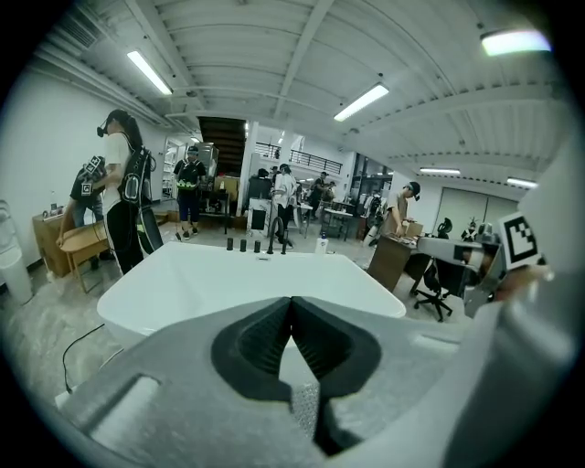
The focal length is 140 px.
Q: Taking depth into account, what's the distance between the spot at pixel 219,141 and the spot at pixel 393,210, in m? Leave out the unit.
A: 4.155
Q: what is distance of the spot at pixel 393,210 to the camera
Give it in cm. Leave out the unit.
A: 149.7
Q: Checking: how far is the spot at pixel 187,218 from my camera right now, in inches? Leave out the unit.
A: 81.5
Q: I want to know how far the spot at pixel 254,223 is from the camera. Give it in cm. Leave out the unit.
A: 269.8
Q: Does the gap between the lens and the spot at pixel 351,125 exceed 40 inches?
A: yes
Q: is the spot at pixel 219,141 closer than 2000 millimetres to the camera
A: no
